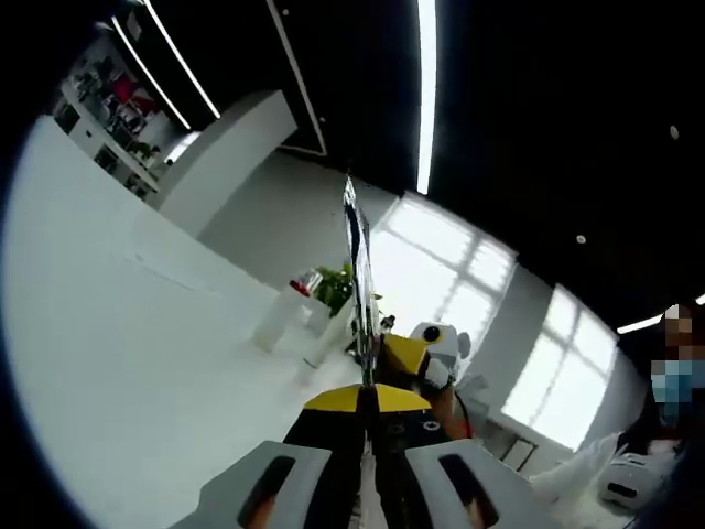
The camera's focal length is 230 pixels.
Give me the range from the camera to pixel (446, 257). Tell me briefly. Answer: Around 253 cm.
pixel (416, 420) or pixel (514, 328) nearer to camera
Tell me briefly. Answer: Pixel (416, 420) is closer.
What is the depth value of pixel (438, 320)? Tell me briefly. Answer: It's 231 cm away.
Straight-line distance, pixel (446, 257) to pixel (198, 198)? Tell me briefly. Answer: Close to 291 cm.
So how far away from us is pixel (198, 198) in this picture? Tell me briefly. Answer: I'd say 203 cm.
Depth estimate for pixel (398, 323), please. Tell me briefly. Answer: The depth is 236 cm.
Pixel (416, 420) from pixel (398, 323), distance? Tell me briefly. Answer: Around 234 cm.
